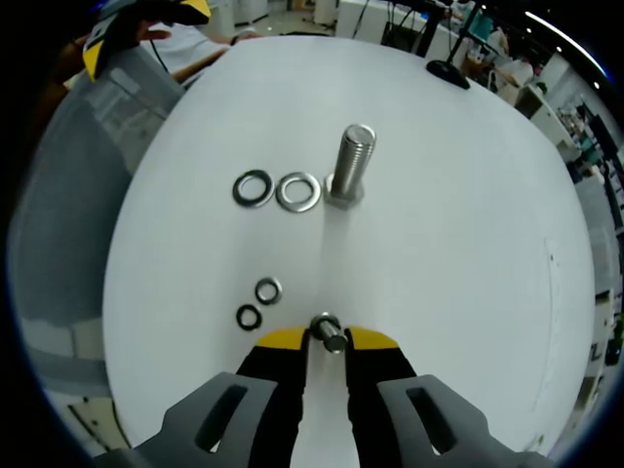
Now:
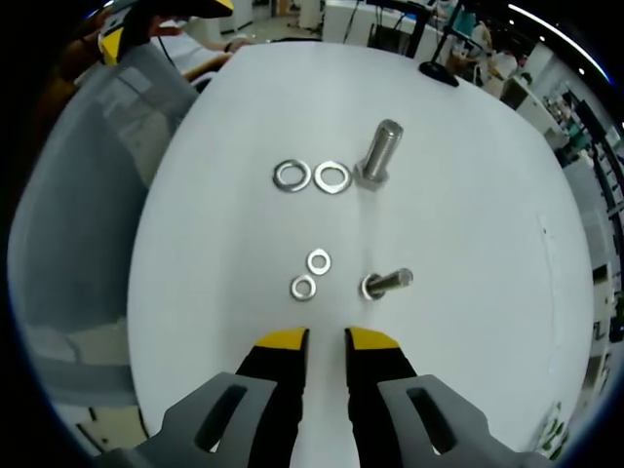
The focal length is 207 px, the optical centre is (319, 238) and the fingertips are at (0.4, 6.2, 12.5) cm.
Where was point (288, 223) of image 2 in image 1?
[243, 244]
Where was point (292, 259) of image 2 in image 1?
[244, 285]
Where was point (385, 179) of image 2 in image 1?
[360, 197]
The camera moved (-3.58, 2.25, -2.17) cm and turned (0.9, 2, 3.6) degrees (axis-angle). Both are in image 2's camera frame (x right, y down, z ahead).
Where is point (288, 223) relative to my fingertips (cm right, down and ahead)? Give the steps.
Same point in image 1: (243, 244)
Lens distortion: small
Without the rotation = (243, 244) rotated by (-0.9, -2, -3.6) degrees = (235, 252)
Disparity in x = 235 - 288 = -53 px
Pixels from centre = 235 - 319 = -84 px
Depth = (focal length · move right - pixels from centre · move ahead) / disparity = (207 · (-3.58) - (-84) · (-2.17)) / (-53) = (-741.06 - 182.28) / (-53) = -923.34 / (-53) = 17.4 cm
Right of the camera = (x - centre x) · depth / focal length = (288 - 319) · 17.4 / 207 = -2.6 cm
Down from the camera = (y - centre y) · depth / focal length = (223 - 238) · 17.4 / 207 = -1.3 cm
Offset = (right, down, depth) - fingertips = (-2.6, -1.3, 17.4) - (0.4, 6.2, 12.5) = (-3.0, -7.5, 4.9) cm
Between the fingers? no
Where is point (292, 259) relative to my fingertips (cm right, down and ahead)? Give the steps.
Same point in image 1: (244, 285)
Lens distortion: too large to triangulate
Depth ≈ 15.5 cm
Right of the camera = (x - centre x) · depth / focal length = (292 - 319) · 15.5 / 207 = -2.0 cm
Down from the camera = (y - centre y) · depth / focal length = (259 - 238) · 15.5 / 207 = 1.6 cm
Offset = (right, down, depth) - fingertips = (-2.0, 1.6, 15.5) - (0.4, 6.2, 12.5) = (-2.4, -4.6, 3.0) cm
Between the fingers? no
